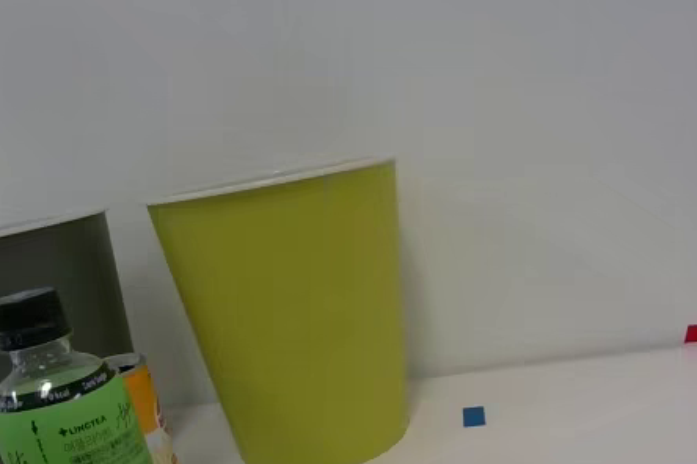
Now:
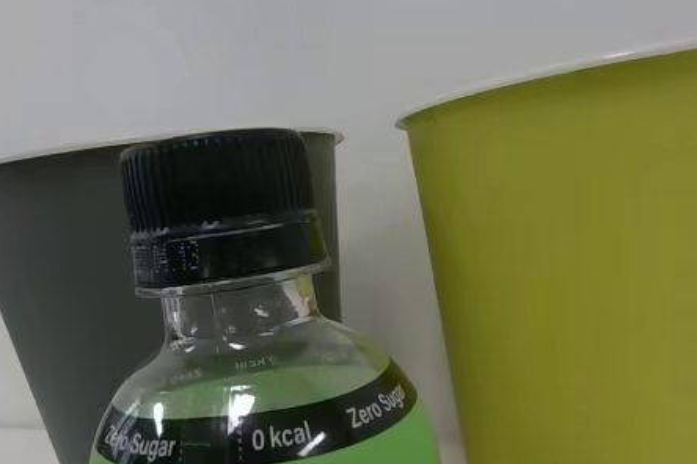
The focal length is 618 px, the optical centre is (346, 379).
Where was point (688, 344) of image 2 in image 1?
[307, 326]
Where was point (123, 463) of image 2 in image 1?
[4, 411]
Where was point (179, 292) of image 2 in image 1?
[17, 352]
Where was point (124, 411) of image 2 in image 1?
[1, 395]
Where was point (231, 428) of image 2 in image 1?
[42, 395]
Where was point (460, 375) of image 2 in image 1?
[204, 355]
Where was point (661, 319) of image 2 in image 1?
[290, 315]
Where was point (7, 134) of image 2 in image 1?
out of view
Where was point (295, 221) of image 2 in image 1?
[56, 322]
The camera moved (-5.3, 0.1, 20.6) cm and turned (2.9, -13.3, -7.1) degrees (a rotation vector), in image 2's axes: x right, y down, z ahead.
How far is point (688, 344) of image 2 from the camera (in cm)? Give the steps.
In image 1: (307, 326)
Lens distortion: small
Without the rotation = (307, 326) rotated by (-2.9, 13.3, 7.1) degrees = (456, 361)
Parallax in x = 456 - 688 = -232 px
Pixels from centre = 456 - 346 = 110 px
Depth = (focal length × move right - pixels from centre × move ahead) / parallax = (618 × (-5.3) - 110 × 20.6) / (-232) = (-3275.4 - 2266) / (-232) = -5541.4 / (-232) = 23.9 cm
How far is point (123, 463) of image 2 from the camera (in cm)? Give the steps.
In image 1: (4, 411)
Lens distortion: small
Without the rotation = (4, 411) rotated by (-2.9, 13.3, 7.1) degrees = (169, 408)
Parallax in y = 408 - 463 = -55 px
Pixels from centre = 408 - 379 = 29 px
Depth = (focal length × move down - pixels from centre × move ahead) / parallax = (618 × 0.1 - 29 × 20.6) / (-55) = (61.8 - 597.4) / (-55) = -535.6 / (-55) = 9.7 cm
